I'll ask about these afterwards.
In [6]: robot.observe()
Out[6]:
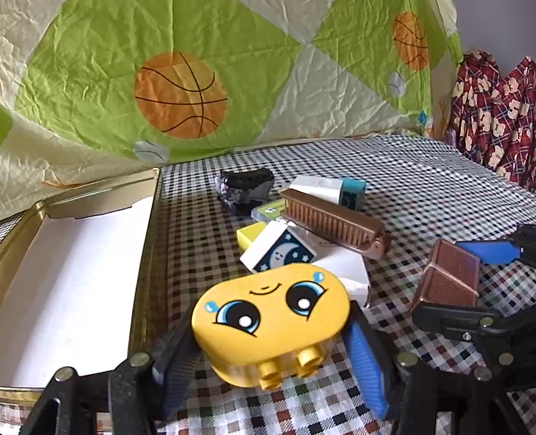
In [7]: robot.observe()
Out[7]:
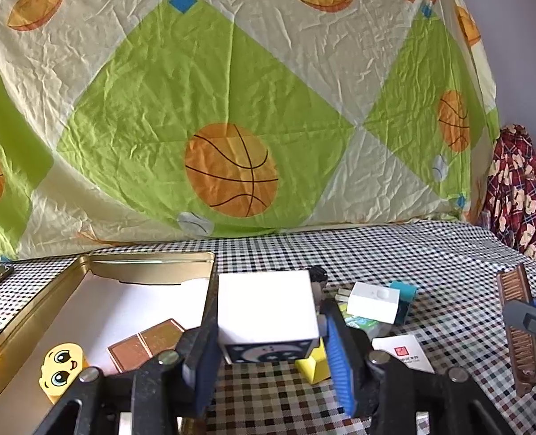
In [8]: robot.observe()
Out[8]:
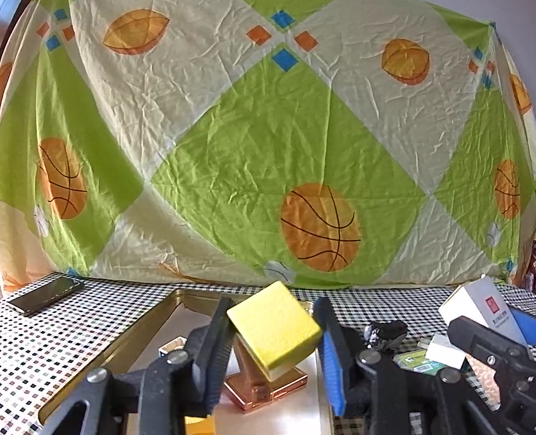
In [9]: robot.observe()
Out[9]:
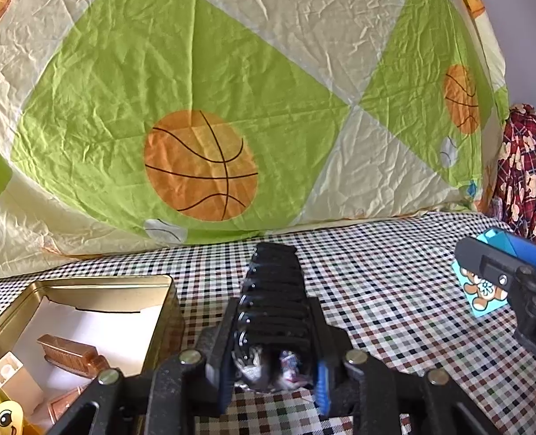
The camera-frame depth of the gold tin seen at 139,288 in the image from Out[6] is 13.3 cm.
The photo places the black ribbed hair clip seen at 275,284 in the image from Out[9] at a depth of 10.7 cm.
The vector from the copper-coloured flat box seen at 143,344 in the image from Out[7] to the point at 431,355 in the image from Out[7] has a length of 26.3 cm.
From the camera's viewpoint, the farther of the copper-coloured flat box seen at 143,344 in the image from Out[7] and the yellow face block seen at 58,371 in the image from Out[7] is the copper-coloured flat box.
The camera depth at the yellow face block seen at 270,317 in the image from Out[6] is 9.5 cm.
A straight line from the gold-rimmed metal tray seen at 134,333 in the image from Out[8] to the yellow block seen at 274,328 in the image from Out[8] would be 22.9 cm long.
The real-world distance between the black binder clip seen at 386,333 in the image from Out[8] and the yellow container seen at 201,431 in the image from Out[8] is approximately 23.1 cm.
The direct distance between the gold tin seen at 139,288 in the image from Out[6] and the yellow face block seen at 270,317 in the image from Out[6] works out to 8.1 cm.
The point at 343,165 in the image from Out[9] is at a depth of 41.5 cm.
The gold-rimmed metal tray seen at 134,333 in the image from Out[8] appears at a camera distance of 24.6 cm.
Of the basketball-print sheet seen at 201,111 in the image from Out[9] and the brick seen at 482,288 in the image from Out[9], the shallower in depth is the brick.
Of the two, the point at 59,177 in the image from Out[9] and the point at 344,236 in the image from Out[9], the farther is the point at 344,236 in the image from Out[9].
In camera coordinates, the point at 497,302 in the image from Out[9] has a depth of 10.5 cm.
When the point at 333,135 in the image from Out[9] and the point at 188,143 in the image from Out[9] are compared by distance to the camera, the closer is the point at 188,143 in the image from Out[9].
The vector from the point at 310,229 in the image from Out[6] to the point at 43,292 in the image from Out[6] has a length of 25.8 cm.
